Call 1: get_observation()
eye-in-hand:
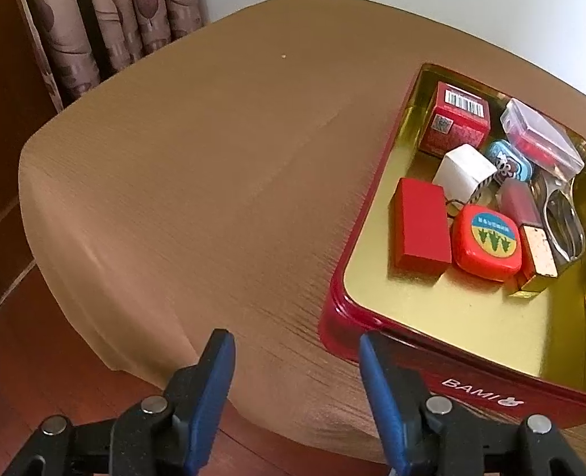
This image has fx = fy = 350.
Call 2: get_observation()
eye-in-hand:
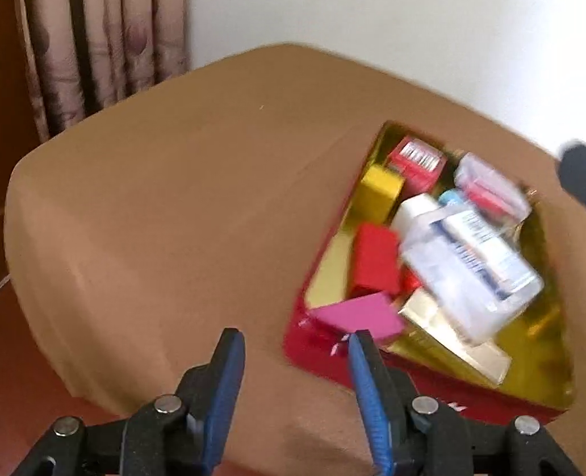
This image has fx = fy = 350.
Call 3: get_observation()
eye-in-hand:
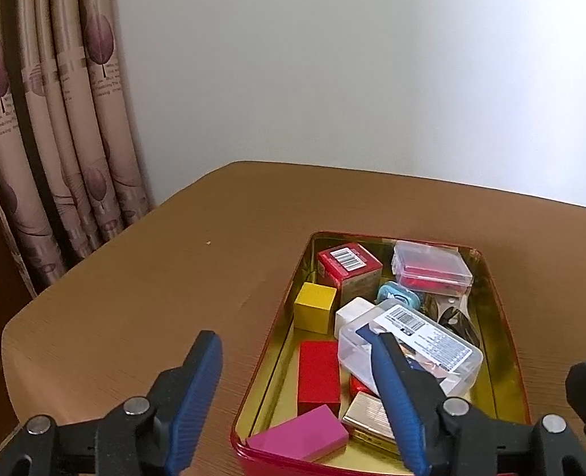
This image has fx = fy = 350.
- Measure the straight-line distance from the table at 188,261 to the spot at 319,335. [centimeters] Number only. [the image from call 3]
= 20.0
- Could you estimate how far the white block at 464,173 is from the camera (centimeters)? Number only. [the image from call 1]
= 19.3
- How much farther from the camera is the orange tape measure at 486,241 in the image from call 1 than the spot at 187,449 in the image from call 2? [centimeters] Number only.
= 11.4
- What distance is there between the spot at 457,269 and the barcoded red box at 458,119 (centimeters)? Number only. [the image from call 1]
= 10.5
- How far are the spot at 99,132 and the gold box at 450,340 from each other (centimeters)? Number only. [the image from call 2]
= 38.5
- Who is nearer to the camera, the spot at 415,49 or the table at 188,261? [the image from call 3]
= table at 188,261
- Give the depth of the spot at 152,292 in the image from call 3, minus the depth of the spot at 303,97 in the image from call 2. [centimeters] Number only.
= -7.6
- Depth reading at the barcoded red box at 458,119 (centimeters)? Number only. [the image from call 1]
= 21.4
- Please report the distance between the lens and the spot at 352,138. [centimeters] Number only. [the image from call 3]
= 63.2
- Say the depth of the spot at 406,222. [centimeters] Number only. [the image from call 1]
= 19.1
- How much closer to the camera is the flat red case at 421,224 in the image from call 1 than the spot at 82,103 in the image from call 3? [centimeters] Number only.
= 48.1
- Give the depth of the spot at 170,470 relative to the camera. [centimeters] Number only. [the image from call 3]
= 6.0
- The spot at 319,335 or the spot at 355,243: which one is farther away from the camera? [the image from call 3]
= spot at 355,243
